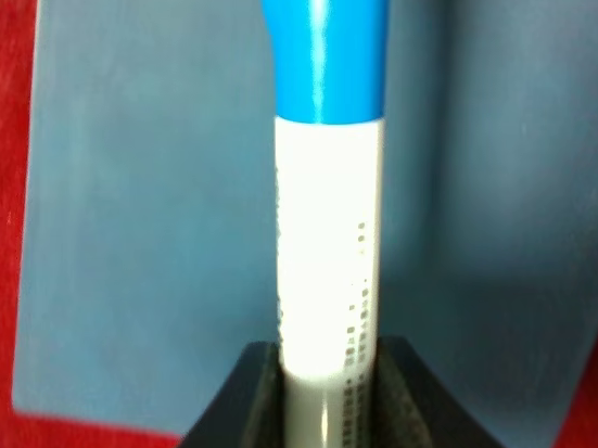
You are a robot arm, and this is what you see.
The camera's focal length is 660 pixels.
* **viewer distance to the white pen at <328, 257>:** 9.0 centimetres
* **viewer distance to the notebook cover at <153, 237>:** 17.0 centimetres
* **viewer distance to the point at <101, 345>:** 18.1 centimetres
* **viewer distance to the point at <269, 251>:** 17.0 centimetres
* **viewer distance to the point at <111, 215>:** 16.9 centimetres
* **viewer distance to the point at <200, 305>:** 17.6 centimetres
